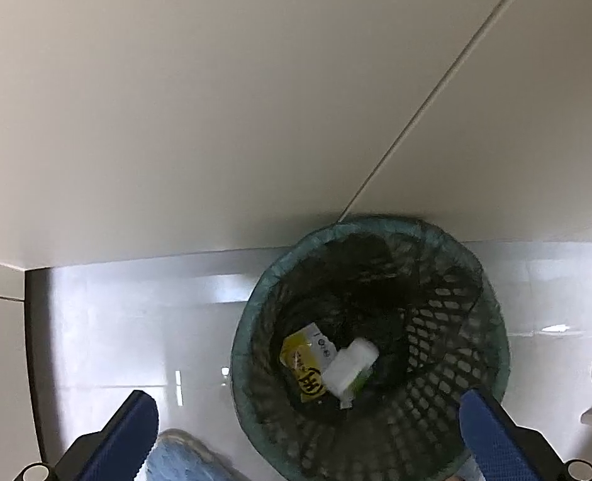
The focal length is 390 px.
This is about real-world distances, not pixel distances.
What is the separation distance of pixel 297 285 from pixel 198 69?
321 millimetres

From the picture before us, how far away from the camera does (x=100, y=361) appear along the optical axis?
53.4cm

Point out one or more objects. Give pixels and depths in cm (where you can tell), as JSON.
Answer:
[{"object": "yellow packet", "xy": [301, 372], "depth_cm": 52.2}, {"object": "green label", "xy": [351, 368], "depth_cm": 50.3}, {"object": "teal mesh waste basket", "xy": [378, 462]}]

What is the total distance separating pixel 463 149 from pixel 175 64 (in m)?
0.18

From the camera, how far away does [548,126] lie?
19.1 cm

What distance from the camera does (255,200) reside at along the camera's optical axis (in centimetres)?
31.9

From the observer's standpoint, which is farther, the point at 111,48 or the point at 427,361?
the point at 427,361

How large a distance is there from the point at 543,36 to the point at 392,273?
34.9 cm

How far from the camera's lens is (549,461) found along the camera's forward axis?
0.06m

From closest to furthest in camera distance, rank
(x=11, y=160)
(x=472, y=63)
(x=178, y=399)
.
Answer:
(x=472, y=63) → (x=11, y=160) → (x=178, y=399)

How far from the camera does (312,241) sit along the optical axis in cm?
35.4

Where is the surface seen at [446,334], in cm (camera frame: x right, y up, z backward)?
(18.1, -10.9, -42.9)

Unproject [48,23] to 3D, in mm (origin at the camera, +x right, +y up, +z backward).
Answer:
(-86, 80, -99)

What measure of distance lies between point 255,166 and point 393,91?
0.367 feet

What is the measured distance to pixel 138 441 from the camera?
0.09 meters

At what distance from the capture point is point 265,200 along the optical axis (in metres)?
0.32

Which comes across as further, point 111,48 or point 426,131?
point 426,131

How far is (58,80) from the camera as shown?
13.2 cm
